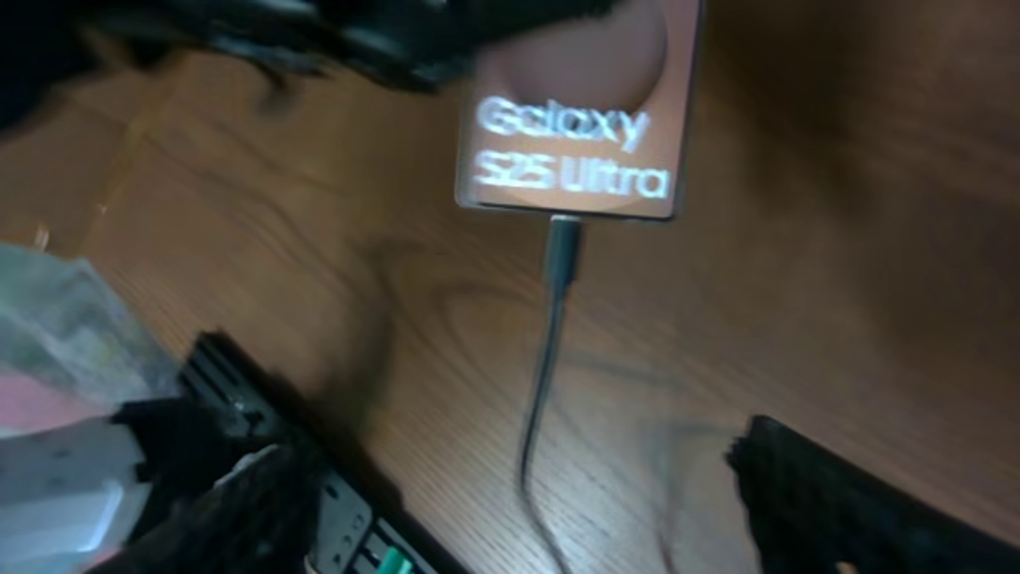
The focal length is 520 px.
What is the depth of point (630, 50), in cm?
17.8
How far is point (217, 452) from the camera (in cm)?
35.7
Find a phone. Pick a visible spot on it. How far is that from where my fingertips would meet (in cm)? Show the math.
Where the fingertips would meet: pixel (503, 474), depth ≈ 9.5 cm
Phone: pixel (579, 102), depth ≈ 18.2 cm
Ahead = object depth - fingertip depth = 18.2 - 9.5 = 8.7 cm
Right of the fingertips ≈ 2.7 cm
Down from the fingertips ≈ -9.9 cm
Straight-line distance = √(ahead² + right² + down²) = √(8.7² + 2.7² + (-9.9)²) = 13.5 cm
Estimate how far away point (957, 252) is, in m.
0.300
